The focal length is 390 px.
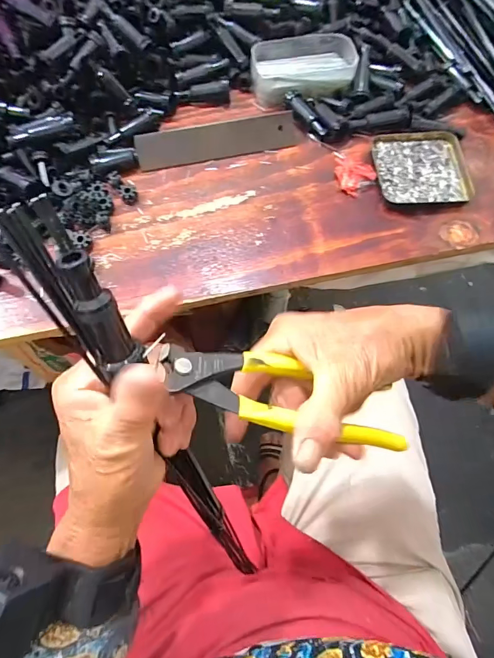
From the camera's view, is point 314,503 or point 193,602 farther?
point 314,503

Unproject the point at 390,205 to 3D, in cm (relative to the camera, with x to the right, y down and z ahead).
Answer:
(15.3, -13.1, 41.0)

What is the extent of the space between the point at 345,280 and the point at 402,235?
86 mm

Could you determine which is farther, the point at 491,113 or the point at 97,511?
the point at 491,113

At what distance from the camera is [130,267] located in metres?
0.39

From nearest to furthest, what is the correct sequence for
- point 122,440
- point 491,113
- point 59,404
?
point 122,440 → point 59,404 → point 491,113

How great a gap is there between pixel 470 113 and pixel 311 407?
0.45 metres

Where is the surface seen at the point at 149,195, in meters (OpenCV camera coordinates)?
(-0.105, -0.144, 0.418)

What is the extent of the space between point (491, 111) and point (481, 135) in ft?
0.11

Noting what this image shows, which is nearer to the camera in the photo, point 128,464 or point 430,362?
point 128,464

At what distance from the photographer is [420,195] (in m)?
0.41

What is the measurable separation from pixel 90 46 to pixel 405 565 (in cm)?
64.1

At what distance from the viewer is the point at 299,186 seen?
421 mm

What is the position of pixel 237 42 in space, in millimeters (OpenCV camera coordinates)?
(-12, -344, 463)

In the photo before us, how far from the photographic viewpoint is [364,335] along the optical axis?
9.26 inches

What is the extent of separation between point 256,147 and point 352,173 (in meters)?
0.11

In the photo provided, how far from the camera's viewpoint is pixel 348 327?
242 millimetres

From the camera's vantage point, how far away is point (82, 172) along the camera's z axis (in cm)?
40.7

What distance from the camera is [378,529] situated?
414mm

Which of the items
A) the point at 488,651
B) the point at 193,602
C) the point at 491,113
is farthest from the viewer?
the point at 488,651

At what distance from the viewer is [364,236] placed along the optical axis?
0.40 metres

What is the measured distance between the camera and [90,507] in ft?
0.71

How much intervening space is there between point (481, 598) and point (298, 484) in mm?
813
